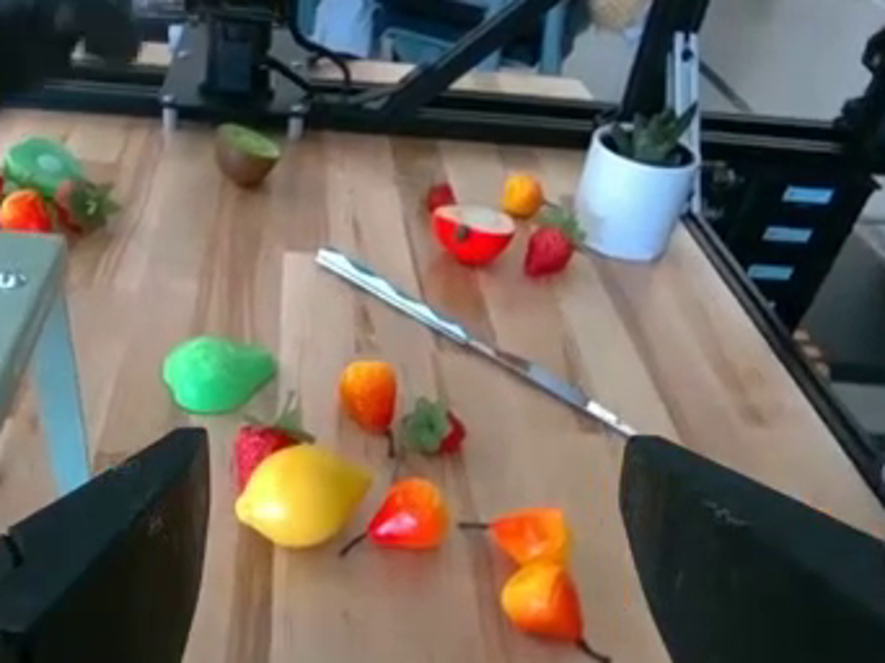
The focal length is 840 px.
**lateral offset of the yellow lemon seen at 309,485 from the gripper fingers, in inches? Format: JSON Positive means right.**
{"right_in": -0.9}

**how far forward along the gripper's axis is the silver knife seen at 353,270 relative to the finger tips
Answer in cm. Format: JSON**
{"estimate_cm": 43.0}

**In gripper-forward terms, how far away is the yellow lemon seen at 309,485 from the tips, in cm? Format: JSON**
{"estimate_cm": 21.8}

